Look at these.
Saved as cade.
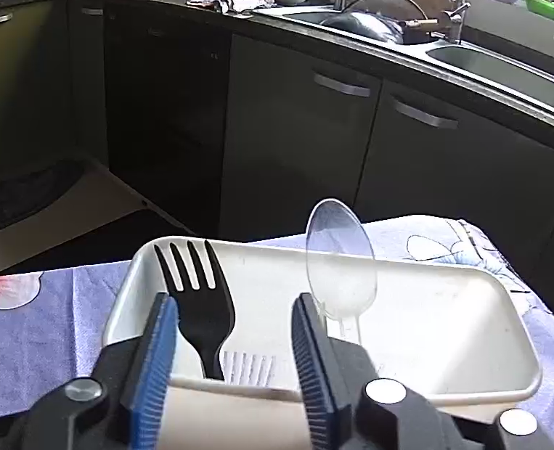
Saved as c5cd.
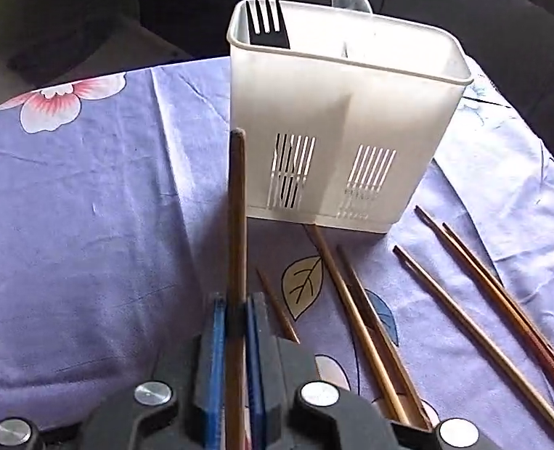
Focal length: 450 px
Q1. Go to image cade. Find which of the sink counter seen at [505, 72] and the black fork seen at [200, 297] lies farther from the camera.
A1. The farther one is the sink counter.

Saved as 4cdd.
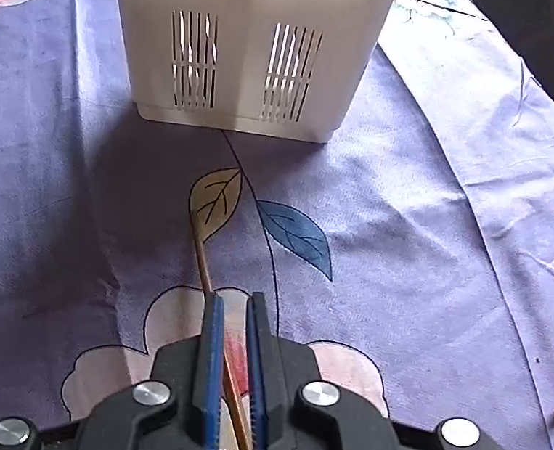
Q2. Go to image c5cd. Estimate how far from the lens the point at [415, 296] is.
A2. 0.328 meters or so.

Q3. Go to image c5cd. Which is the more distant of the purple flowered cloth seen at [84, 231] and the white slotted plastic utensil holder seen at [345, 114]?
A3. the purple flowered cloth

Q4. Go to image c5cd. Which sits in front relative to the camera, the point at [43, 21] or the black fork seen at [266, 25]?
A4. The black fork seen at [266, 25] is the nearer one.

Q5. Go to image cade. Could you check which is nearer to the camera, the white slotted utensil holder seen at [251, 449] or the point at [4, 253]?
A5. the white slotted utensil holder seen at [251, 449]

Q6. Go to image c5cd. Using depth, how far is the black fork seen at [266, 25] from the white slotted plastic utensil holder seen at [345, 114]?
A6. It comes to 0.079 meters.

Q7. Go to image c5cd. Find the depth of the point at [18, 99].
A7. I'd estimate 0.411 meters.

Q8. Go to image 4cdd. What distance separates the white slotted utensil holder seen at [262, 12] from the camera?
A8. Its depth is about 0.199 meters.

